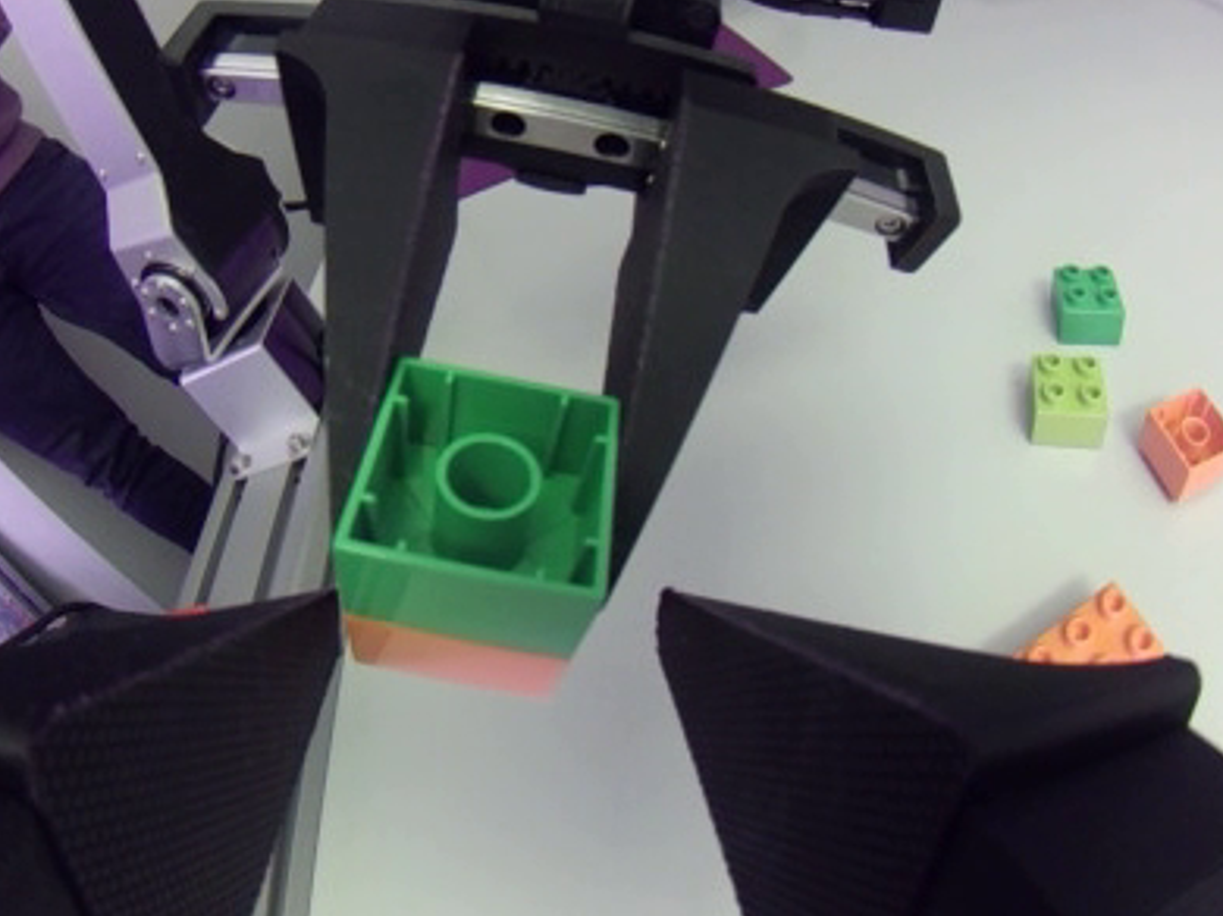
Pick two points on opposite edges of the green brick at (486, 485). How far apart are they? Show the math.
True size ≈ 3.4 cm
Endpoints: (457, 634), (507, 378)
Apparent size = sqrt((507 - 457)^2 + (634 - 378)^2) = 261 px
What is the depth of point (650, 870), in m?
0.185
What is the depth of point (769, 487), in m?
0.267
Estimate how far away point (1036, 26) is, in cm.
43.3
